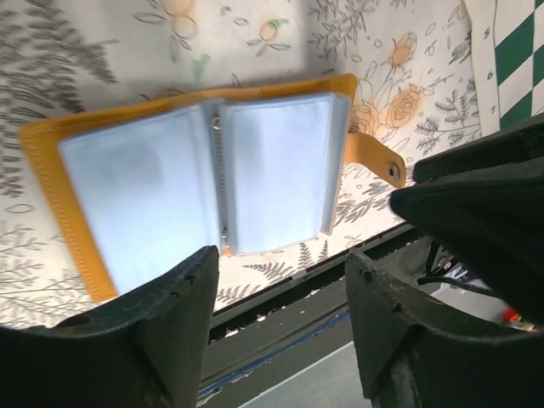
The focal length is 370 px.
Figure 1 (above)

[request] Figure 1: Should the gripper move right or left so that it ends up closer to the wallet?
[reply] Left.
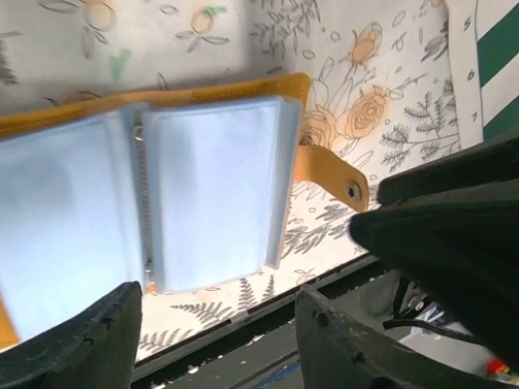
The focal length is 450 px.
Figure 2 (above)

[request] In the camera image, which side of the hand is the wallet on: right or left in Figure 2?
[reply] Left.
